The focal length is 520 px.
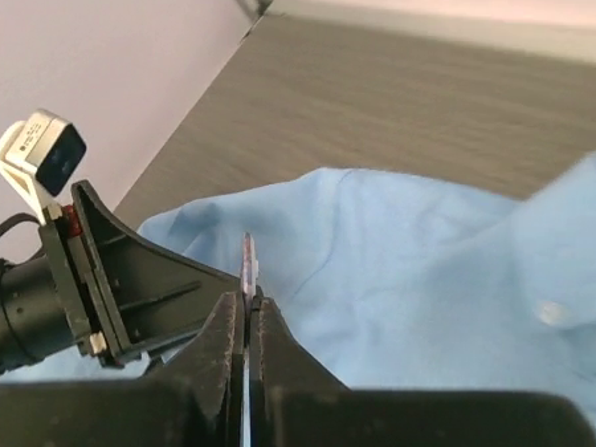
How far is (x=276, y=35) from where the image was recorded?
52.8 cm

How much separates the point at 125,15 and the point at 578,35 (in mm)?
419

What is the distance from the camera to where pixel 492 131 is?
1.112ft

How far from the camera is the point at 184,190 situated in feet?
1.585

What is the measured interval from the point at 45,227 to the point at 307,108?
0.248 meters

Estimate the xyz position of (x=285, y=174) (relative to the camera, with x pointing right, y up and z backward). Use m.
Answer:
(-0.011, 0.039, -0.420)

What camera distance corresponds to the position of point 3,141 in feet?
0.948

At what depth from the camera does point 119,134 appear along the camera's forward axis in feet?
1.896

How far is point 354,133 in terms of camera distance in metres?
0.402

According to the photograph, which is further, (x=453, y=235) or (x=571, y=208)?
(x=453, y=235)

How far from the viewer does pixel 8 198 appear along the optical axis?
526mm

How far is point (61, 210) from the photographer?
0.279 m

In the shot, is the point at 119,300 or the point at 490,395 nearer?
the point at 490,395

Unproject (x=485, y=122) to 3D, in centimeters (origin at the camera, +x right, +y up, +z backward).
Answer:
(12.0, 6.4, -34.5)

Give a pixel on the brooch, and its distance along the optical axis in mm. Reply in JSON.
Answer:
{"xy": [248, 263], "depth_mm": 160}

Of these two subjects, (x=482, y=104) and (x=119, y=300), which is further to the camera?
(x=482, y=104)

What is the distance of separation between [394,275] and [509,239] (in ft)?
0.219

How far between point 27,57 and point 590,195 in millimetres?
492
